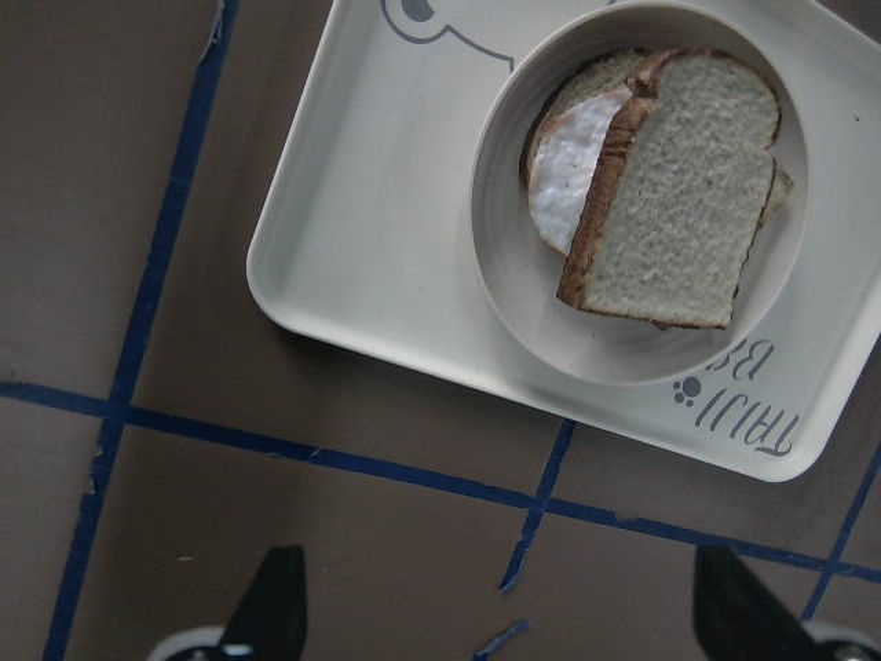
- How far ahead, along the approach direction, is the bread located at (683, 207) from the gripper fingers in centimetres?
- Estimated 17.0 cm.
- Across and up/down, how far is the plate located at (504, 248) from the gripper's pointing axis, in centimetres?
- To center the plate located at (504, 248) on the tool axis, the gripper moves 2.1 cm to the right and 8.2 cm up.
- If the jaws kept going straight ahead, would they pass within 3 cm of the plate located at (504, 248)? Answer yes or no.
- No.
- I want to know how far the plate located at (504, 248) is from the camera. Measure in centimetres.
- 37.0 cm or so.
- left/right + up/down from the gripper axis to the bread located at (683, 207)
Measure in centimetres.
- Go 10.5 cm to the right and 10.1 cm up.
